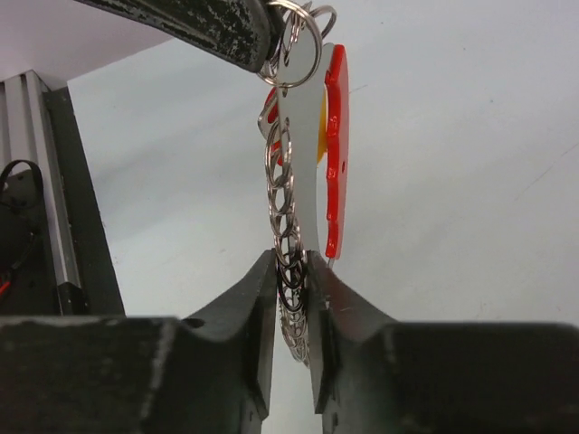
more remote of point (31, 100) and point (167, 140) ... Point (31, 100).
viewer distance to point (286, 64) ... 10.5 centimeters.
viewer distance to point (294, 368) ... 26.0 centimeters.
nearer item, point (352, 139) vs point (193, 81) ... Point (352, 139).
